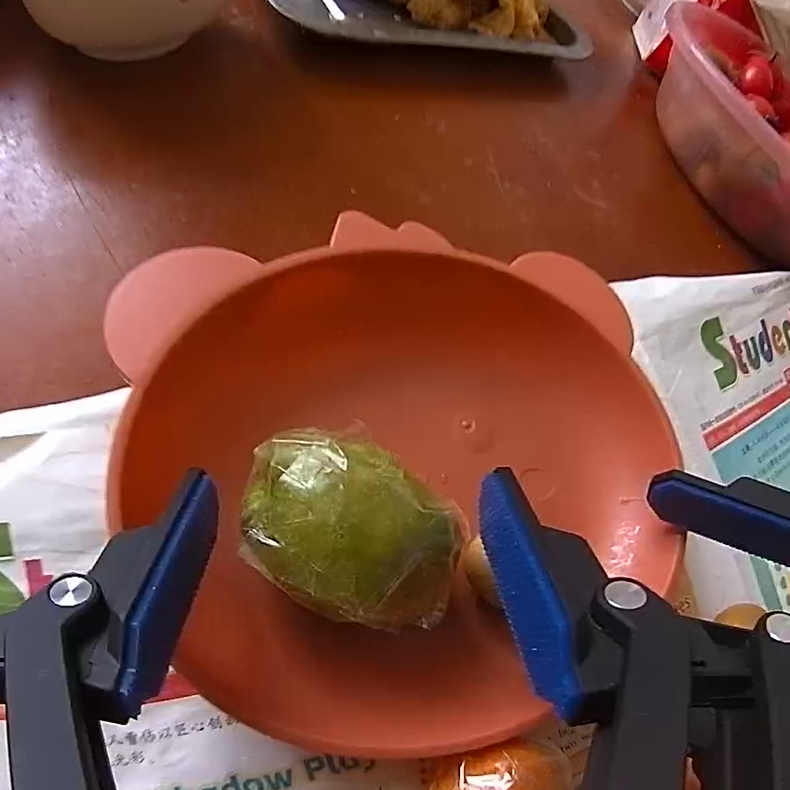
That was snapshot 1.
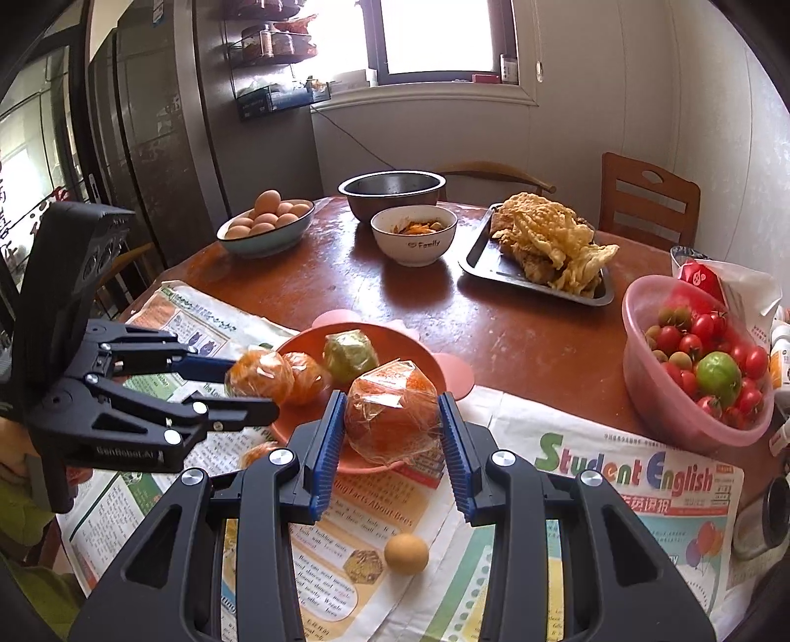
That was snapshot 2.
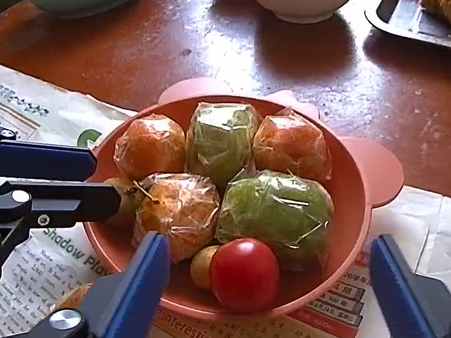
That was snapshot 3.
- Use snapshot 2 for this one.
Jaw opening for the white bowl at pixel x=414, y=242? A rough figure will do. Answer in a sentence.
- It's about 102 mm across.
